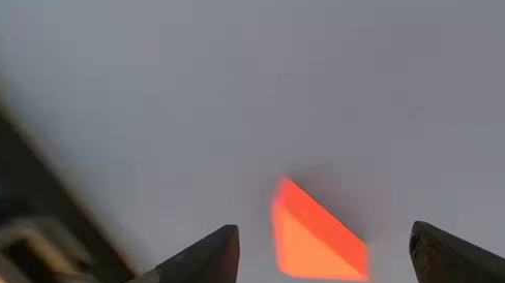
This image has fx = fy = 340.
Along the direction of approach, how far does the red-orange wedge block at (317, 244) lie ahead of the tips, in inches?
1.6 in
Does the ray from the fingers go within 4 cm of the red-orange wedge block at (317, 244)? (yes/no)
yes
